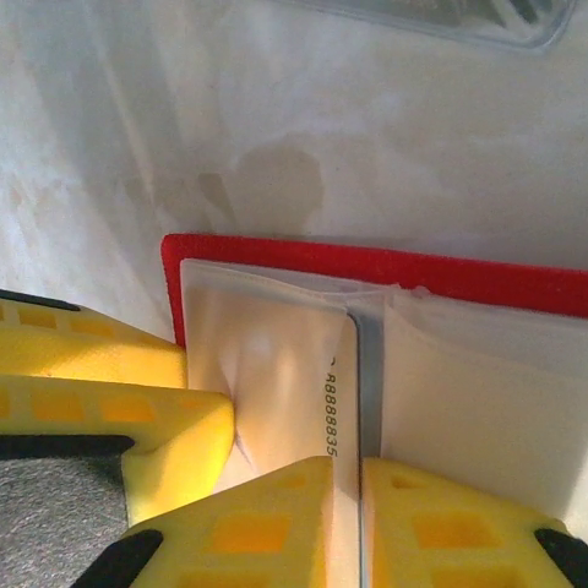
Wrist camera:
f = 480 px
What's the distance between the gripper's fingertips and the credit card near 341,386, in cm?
It measures 1.9cm.

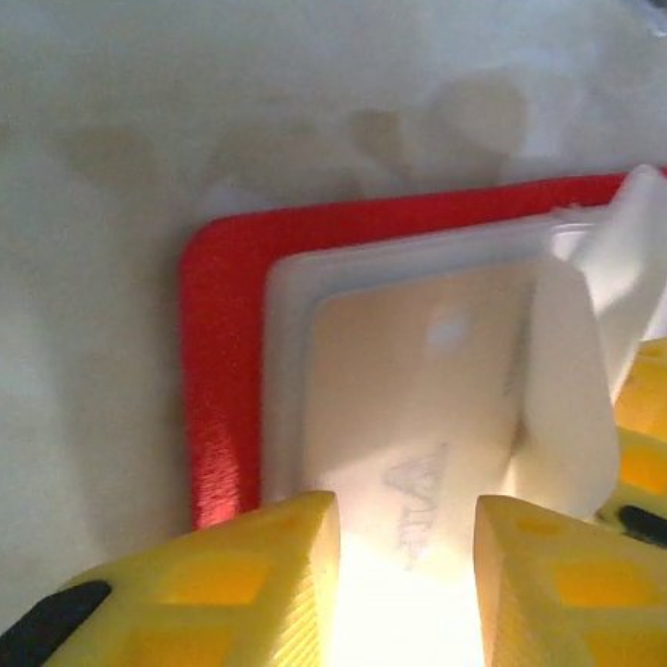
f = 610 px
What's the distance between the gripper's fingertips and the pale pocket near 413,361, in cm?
It measures 2.6cm.

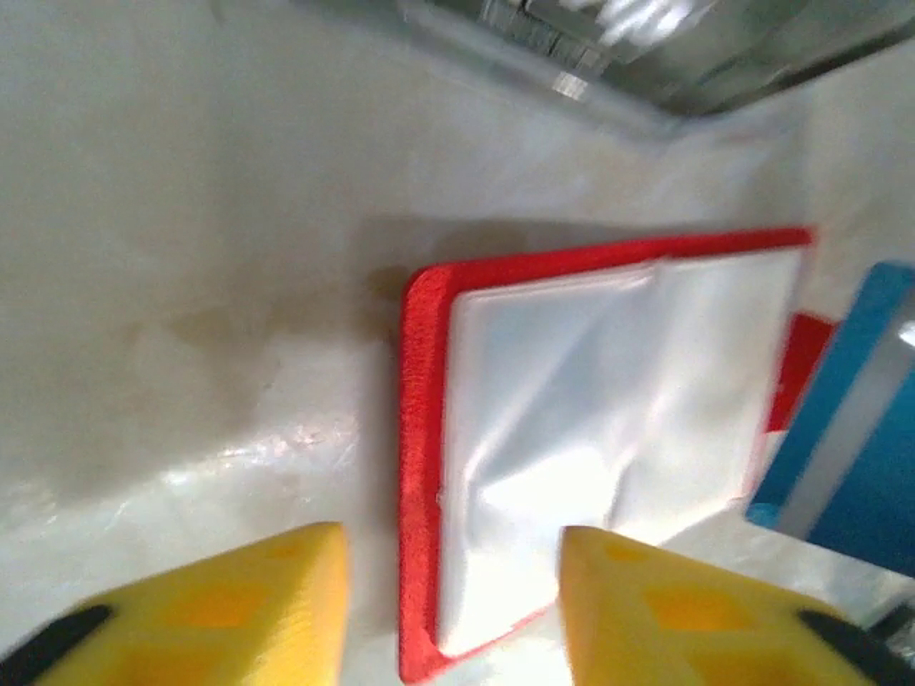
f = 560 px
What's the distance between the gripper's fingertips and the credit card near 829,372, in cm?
It measures 11.5cm.

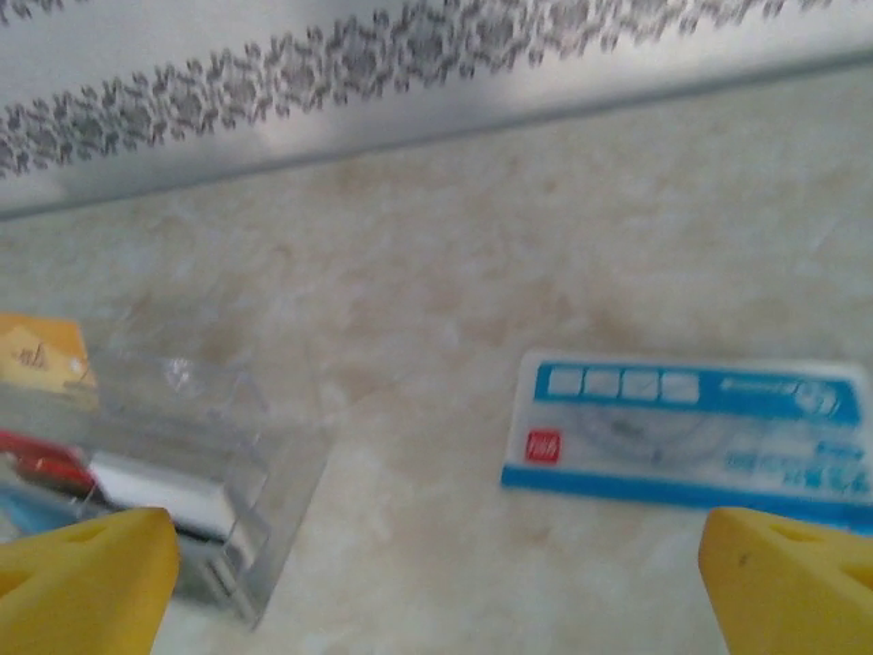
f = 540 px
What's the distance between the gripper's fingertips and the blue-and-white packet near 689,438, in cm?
It measures 21.9cm.

